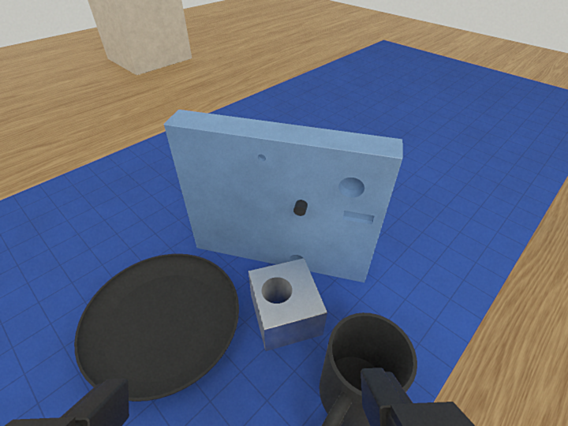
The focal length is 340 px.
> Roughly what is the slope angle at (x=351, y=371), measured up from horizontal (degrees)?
0 deg
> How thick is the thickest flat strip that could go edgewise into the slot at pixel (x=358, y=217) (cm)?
1.2 cm
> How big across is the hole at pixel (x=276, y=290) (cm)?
3.2 cm
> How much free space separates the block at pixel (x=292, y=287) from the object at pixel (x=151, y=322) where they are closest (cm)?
1.6 cm
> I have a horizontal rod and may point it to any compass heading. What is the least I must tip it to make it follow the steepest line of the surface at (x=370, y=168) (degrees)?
90 deg
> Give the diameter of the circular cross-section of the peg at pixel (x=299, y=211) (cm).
1.3 cm
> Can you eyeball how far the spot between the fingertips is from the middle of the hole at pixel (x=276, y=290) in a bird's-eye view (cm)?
13.9 cm
